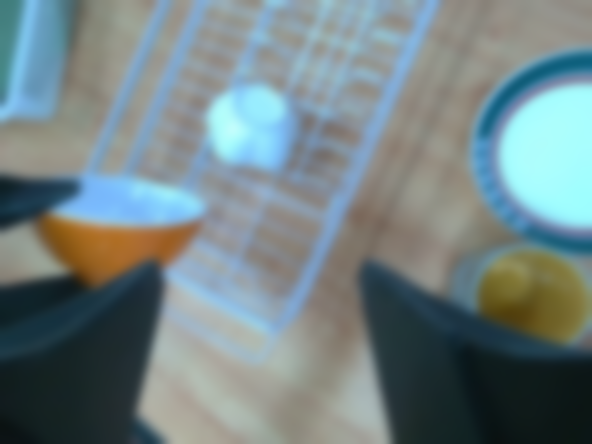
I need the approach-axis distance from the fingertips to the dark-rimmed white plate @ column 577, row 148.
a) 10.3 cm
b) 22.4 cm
b) 22.4 cm

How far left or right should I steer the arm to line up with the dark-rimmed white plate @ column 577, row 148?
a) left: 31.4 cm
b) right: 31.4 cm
b) right: 31.4 cm

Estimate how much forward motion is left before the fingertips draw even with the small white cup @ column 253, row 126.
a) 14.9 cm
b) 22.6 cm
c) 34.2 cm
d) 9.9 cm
b) 22.6 cm

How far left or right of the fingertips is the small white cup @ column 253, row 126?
Left: 0.8 cm.

